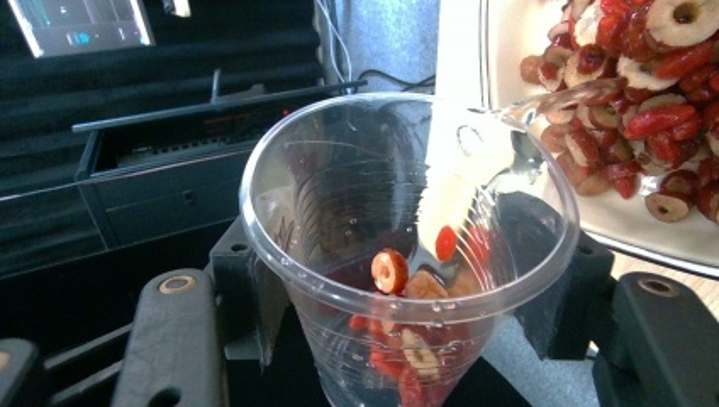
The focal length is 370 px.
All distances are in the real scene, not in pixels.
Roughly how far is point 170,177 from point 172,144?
678 mm

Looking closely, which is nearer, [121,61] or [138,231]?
[138,231]

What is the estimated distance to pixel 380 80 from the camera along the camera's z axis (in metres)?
1.618

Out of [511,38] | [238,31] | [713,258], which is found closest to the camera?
[713,258]

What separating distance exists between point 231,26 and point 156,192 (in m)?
1.006

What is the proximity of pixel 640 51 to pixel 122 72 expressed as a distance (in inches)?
77.54

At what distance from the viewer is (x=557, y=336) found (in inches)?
3.28

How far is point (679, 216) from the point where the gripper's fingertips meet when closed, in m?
0.106

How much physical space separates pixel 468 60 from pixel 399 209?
252 millimetres

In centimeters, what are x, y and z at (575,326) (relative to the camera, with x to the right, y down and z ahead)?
(4.9, 2.8, 8.3)

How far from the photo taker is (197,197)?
1244 mm

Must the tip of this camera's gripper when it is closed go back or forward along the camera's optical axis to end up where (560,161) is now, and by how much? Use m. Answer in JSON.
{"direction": "forward", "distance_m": 0.051}

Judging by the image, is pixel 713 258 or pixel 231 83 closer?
pixel 713 258

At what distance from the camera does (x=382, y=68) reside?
5.191ft

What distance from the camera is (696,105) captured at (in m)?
0.101

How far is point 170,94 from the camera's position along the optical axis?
173.6 centimetres

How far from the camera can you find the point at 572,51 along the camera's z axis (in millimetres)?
136

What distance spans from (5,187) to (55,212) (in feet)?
0.646

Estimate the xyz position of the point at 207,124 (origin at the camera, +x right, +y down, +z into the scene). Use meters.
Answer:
(-0.745, -0.390, 1.800)

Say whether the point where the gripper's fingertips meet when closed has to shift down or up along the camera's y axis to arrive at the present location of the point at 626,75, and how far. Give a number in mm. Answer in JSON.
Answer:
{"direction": "up", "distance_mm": 43}

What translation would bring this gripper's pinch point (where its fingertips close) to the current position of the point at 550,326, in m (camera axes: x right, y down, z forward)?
(0.034, 0.021, -0.030)

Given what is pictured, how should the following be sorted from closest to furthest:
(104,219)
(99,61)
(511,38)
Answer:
(511,38), (104,219), (99,61)

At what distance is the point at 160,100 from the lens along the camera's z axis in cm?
172.4

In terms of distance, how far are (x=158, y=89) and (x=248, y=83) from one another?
1.366 feet

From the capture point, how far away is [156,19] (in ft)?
5.296

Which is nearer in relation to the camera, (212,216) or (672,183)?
(672,183)

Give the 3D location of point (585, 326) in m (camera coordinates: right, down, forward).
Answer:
(0.050, 0.027, 0.081)
